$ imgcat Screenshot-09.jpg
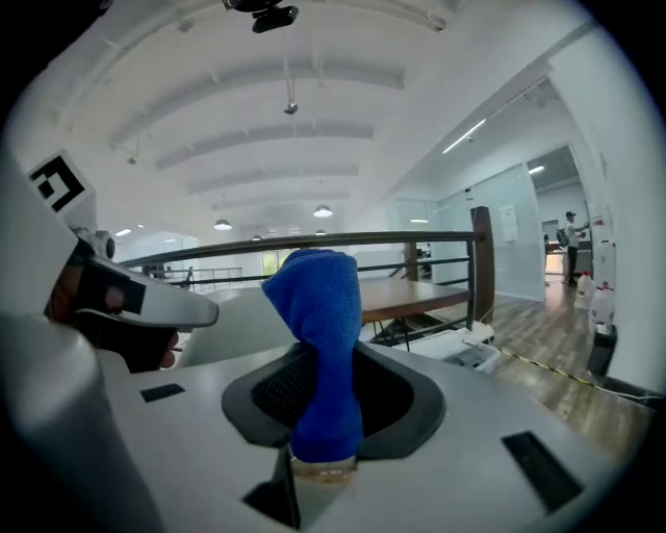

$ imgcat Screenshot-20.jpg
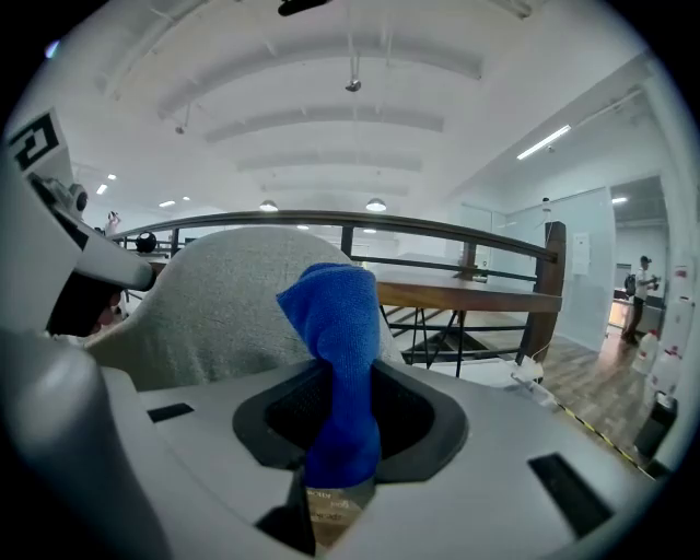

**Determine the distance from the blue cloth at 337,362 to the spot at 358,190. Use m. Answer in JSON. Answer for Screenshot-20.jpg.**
{"answer_m": 5.93}

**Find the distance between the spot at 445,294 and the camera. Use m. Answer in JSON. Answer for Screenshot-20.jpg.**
{"answer_m": 0.19}

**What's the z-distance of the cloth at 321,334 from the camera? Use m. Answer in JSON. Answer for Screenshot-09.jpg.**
{"answer_m": 0.08}

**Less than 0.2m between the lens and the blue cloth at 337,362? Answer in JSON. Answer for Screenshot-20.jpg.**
{"answer": true}

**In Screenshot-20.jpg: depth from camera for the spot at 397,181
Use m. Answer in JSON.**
{"answer_m": 4.52}

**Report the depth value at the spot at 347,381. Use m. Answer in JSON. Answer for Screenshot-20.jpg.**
{"answer_m": 0.08}

